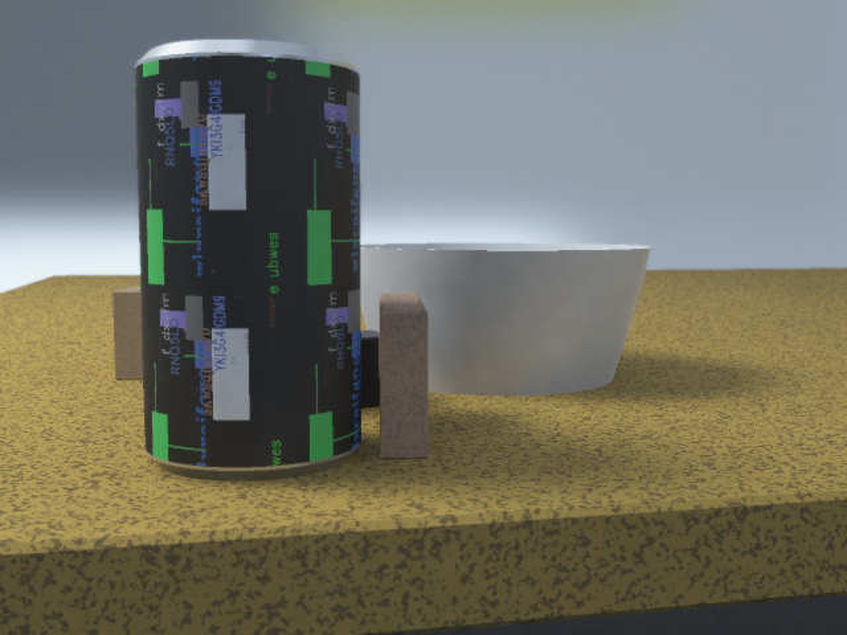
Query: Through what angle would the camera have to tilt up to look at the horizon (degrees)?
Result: about 6 deg
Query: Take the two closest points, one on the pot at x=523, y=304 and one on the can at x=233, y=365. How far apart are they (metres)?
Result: about 0.079 m
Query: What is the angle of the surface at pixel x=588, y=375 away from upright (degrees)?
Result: about 16 deg
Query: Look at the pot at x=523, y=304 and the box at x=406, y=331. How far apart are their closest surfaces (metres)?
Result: about 0.029 m
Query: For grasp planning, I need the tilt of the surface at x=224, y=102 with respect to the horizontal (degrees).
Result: about 90 deg
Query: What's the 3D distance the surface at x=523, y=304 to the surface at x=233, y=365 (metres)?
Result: about 0.159 m
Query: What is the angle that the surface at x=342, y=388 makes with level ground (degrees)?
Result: about 90 deg
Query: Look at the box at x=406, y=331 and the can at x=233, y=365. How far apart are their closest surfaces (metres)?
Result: about 0.006 m
